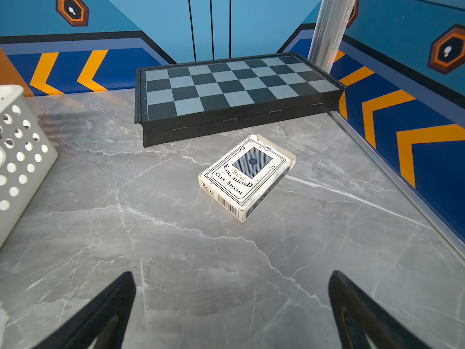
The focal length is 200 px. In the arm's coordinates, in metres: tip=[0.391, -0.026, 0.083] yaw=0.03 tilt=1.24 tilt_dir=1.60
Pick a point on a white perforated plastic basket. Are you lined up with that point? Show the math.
White perforated plastic basket: pixel (5, 112)
Where the gripper would land if lowered vertically: (231, 315)
Gap right in the picture ~ -0.206 m
Gap up in the picture ~ 0.127 m
Picture right, in the arm's axes = (cos(yaw), sin(yaw)) = (cos(0.03), sin(0.03)) = (1.000, 0.030)
Picture up, in the arm's axes = (-sin(yaw), cos(yaw)) = (-0.030, 1.000)
Move = gap right * picture right + gap up * picture up = -0.206 * (1.000, 0.030) + 0.127 * (-0.030, 1.000) = (-0.210, 0.121) m
Goal = tip + move = (0.391, -0.026) + (-0.210, 0.121) = (0.181, 0.095) m
Distance to move = sqrt((-0.210)**2 + 0.121**2) = 0.242 m
Lined up (within 0.02 m)? 0.242 >= 0.02, so no
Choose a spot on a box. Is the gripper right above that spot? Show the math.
Box: pixel (246, 175)
Where the gripper would land if lowered vertically: (231, 315)
Gap right in the picture ~ 0.015 m
Gap up in the picture ~ 0.116 m
Picture right, in the arm's axes = (cos(yaw), sin(yaw)) = (cos(0.03), sin(0.03)) = (1.000, 0.030)
Picture up, in the arm's axes = (-sin(yaw), cos(yaw)) = (-0.030, 1.000)
Move = gap right * picture right + gap up * picture up = 0.015 * (1.000, 0.030) + 0.116 * (-0.030, 1.000) = (0.012, 0.116) m
Goal = tip + move = (0.391, -0.026) + (0.012, 0.116) = (0.403, 0.090) m
Distance to move = sqrt(0.012**2 + 0.116**2) = 0.117 m
Lined up (within 0.02 m)? 0.117 >= 0.02, so no
